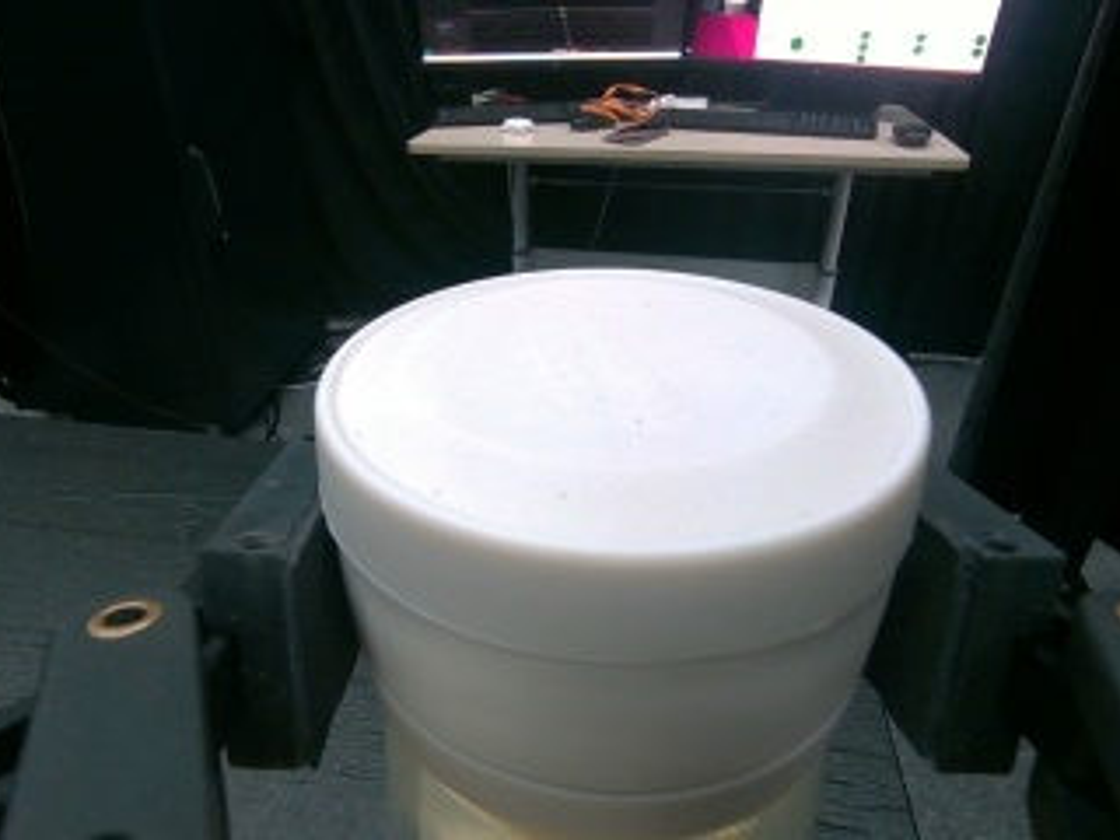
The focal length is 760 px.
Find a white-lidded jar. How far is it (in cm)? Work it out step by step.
Pixel: (624, 456)
Edge pixels: (341, 554), (901, 554)
Size in the image = 901 - 341 = 560 px
Physical size ≈ 5.0 cm
Depth = focal length · physical size / size in the image = 760 · 5.0 / 560 = 6.8 cm
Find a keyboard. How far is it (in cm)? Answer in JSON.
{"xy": [694, 120], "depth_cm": 143.8}
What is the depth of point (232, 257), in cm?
170.1
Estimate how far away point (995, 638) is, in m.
0.07
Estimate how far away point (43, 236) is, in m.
1.52
